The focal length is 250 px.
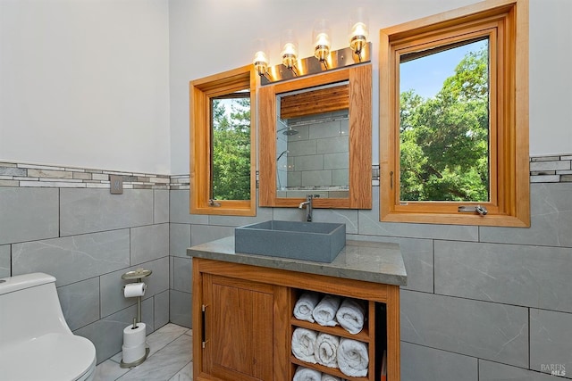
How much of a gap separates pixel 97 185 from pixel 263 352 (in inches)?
57.5

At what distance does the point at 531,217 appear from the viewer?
1.16m

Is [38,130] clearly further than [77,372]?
Yes

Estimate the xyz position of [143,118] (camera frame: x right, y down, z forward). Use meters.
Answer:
(-1.10, -0.56, 1.90)

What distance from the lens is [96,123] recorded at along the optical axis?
1.60m

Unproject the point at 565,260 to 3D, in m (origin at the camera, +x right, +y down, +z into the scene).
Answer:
(1.27, 0.32, 1.11)

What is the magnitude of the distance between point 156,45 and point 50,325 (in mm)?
2027

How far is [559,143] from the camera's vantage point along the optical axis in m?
1.12

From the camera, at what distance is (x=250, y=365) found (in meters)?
1.22

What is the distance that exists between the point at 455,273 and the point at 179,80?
2387 mm

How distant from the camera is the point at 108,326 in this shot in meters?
1.67

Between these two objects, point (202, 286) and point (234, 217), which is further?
point (234, 217)

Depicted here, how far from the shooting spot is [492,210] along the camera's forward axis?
1.29 m

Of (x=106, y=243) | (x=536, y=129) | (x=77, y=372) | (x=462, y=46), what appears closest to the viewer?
(x=77, y=372)

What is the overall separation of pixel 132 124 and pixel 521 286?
2.54 metres

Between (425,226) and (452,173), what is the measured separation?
34 centimetres

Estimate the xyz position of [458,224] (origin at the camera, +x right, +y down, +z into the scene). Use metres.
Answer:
(0.90, 0.18, 1.28)

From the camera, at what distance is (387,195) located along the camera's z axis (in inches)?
55.9

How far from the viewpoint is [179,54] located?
6.79ft

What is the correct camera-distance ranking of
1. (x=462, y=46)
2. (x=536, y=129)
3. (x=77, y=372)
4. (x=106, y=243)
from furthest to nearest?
(x=106, y=243) > (x=462, y=46) > (x=536, y=129) > (x=77, y=372)

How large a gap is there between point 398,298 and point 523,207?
2.67 ft

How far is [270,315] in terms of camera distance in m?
1.18

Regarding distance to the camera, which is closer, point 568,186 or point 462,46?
point 568,186
